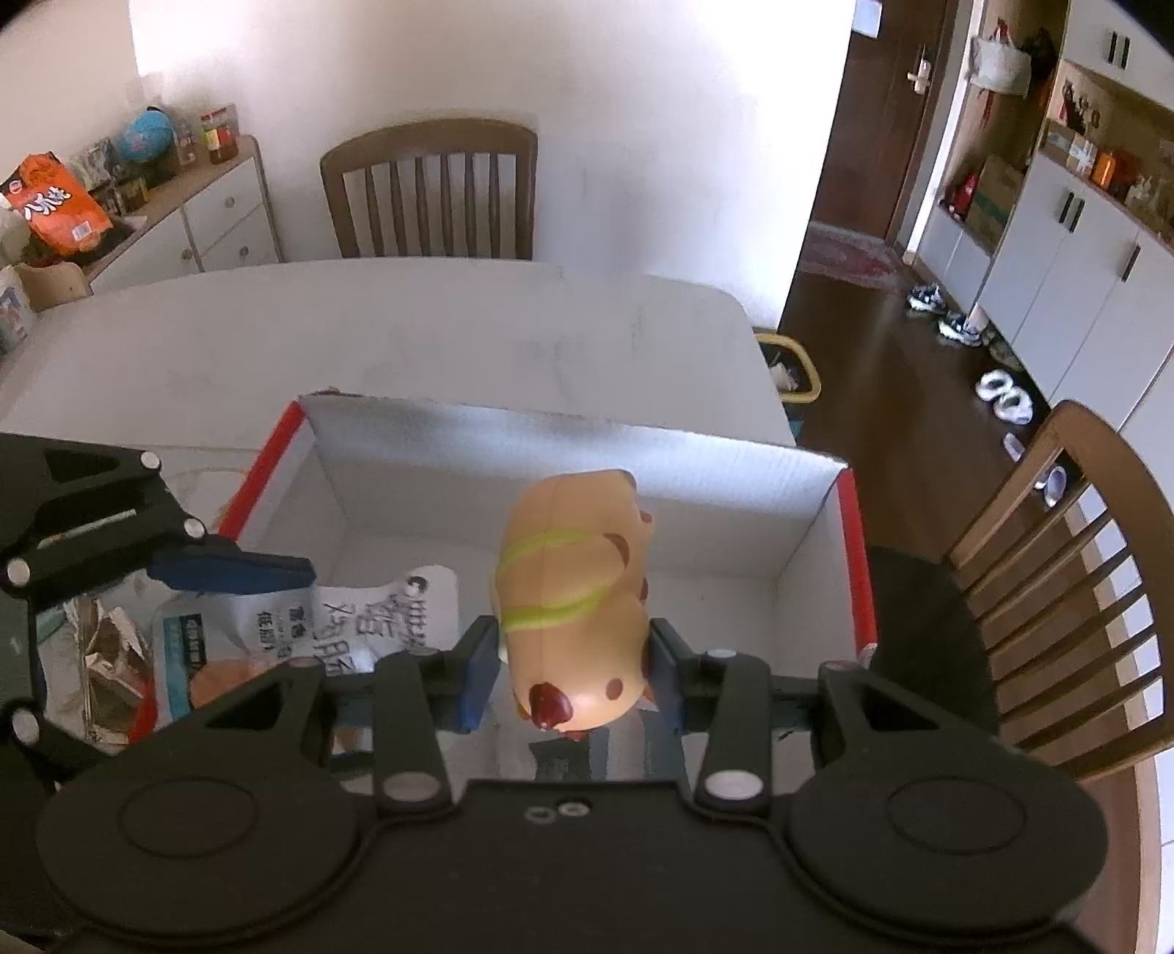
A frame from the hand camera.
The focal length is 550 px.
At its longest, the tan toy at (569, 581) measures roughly 3 inches.
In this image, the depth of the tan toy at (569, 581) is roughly 5 inches.
